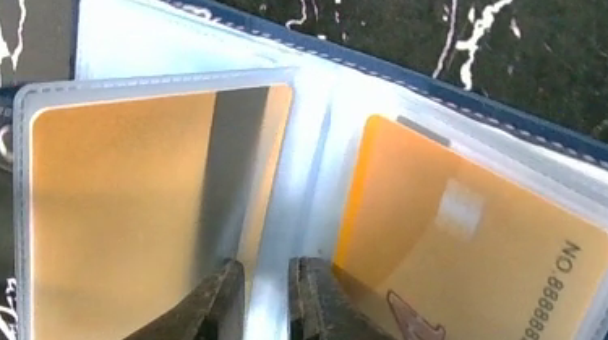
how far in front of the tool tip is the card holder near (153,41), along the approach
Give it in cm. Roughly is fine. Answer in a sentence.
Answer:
Ignoring sideways offset, the card holder near (153,41) is ahead of the fingertips along the gripper's axis by 5 cm.
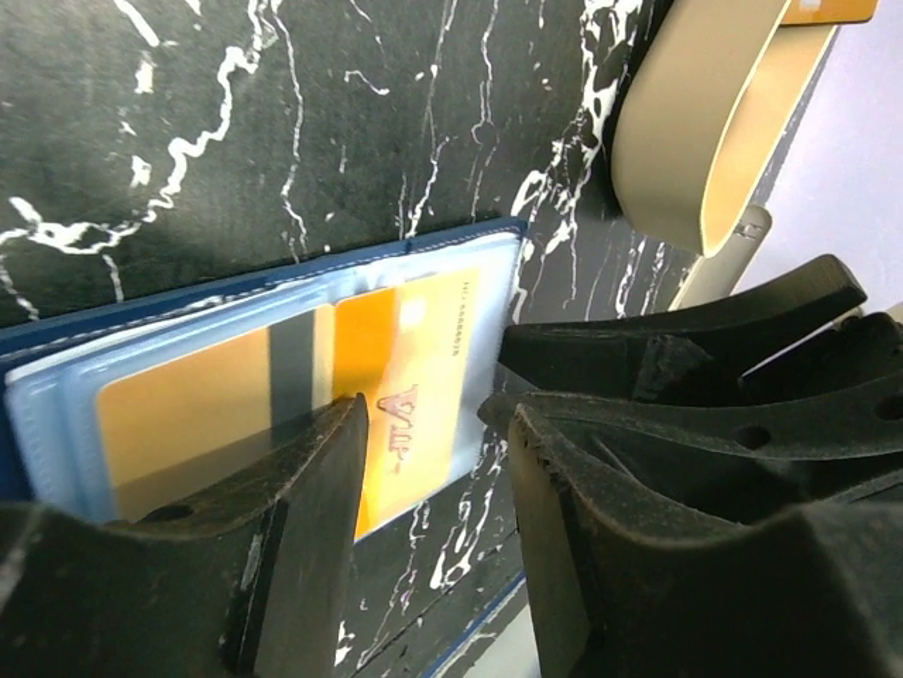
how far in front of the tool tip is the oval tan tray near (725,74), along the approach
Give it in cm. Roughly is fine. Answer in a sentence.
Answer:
Ignoring sideways offset, the oval tan tray near (725,74) is ahead of the fingertips along the gripper's axis by 11 cm.
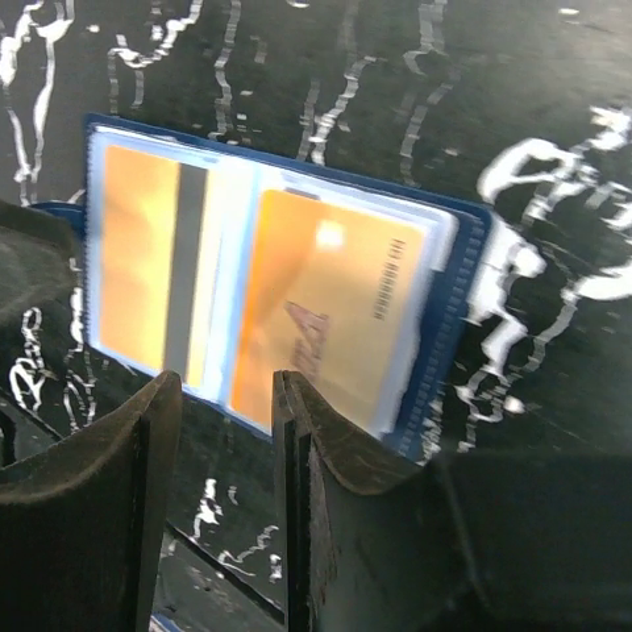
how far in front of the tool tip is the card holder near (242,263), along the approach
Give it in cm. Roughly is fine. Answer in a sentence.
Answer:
Ignoring sideways offset, the card holder near (242,263) is ahead of the fingertips along the gripper's axis by 5 cm.
